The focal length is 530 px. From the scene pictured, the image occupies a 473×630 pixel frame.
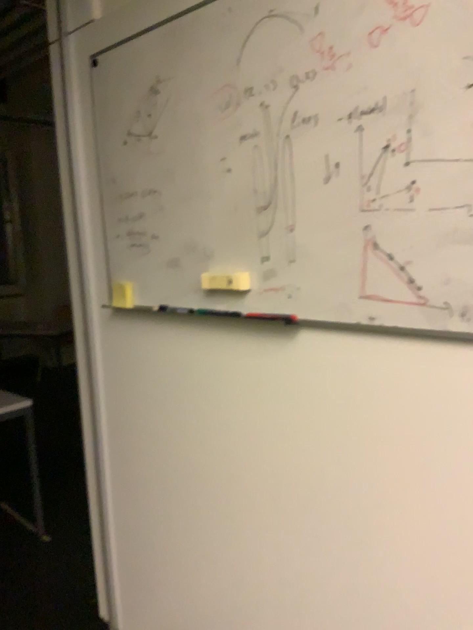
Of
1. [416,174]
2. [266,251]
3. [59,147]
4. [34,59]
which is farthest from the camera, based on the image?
[34,59]

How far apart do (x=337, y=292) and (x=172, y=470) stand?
82 centimetres

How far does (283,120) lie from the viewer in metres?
1.15

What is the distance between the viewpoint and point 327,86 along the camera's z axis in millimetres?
1062

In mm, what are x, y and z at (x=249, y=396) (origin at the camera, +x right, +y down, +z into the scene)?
(34, 224, 1350)

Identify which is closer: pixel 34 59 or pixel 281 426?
pixel 281 426

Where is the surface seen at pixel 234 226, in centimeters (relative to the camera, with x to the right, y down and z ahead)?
(0, -20, 129)

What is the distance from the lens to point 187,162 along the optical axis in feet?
4.48

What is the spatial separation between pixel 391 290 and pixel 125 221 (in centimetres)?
87

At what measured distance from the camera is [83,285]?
5.69 feet

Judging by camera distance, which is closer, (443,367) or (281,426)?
(443,367)

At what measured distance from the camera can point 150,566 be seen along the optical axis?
5.79ft

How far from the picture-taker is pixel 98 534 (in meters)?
1.93

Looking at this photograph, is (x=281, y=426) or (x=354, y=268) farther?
(x=281, y=426)

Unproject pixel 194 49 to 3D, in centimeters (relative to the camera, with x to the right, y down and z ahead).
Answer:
(-10, -63, 130)

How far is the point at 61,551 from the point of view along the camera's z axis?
8.47ft

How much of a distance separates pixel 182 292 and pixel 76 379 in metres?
0.63

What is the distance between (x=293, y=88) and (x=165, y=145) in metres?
0.43

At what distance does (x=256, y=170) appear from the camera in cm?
122

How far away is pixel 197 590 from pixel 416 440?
0.95 m

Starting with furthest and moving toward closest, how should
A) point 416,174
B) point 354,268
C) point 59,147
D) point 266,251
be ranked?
point 59,147, point 266,251, point 354,268, point 416,174

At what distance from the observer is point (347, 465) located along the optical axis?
117cm

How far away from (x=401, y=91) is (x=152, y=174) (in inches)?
28.8
